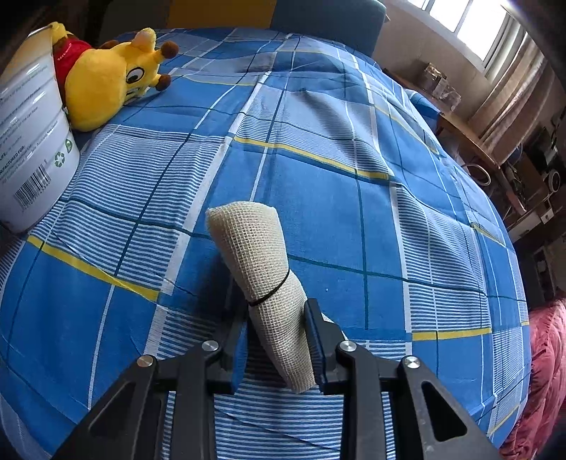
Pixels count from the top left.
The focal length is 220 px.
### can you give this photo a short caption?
gripper reaching for a banded beige bundle

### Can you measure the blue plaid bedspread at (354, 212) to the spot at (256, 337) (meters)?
about 0.127 metres

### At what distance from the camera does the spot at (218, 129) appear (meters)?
about 0.190 metres

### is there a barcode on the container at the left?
yes, there's a barcode on its side.

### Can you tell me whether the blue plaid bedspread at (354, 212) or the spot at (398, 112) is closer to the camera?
the blue plaid bedspread at (354, 212)

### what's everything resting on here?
a blue plaid cloth

